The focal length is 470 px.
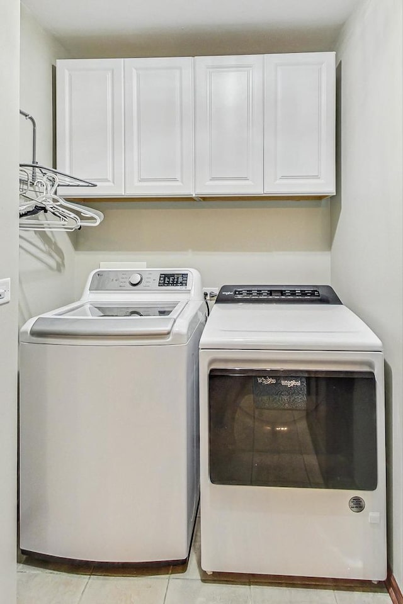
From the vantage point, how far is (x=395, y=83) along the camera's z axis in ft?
5.34

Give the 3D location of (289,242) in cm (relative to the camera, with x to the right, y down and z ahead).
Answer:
(51, -34, 268)

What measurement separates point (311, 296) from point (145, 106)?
129cm

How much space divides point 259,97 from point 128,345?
4.69 feet

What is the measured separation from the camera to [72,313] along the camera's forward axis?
2111 millimetres

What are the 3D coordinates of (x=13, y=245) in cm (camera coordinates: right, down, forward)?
(-60, -18, 148)

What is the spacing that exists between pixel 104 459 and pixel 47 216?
1286 mm

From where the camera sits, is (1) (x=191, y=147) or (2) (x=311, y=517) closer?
(2) (x=311, y=517)

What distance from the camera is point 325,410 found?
5.57 feet

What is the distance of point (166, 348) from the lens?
5.73 feet

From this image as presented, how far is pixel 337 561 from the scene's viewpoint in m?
1.72

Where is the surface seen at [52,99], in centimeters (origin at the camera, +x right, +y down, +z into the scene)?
(-80, -108, 249)

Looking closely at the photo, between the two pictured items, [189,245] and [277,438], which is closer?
[277,438]

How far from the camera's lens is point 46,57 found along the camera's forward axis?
7.80 feet

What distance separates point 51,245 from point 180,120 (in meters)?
0.93

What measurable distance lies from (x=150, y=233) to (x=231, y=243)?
48 centimetres

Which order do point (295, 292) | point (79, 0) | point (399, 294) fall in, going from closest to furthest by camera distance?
1. point (399, 294)
2. point (79, 0)
3. point (295, 292)

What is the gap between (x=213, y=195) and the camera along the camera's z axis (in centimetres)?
239

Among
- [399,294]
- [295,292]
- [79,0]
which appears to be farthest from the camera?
[295,292]

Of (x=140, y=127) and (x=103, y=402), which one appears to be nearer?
(x=103, y=402)

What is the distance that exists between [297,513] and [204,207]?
1690 mm

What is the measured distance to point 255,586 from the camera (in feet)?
5.78

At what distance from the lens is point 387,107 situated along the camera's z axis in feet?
5.62
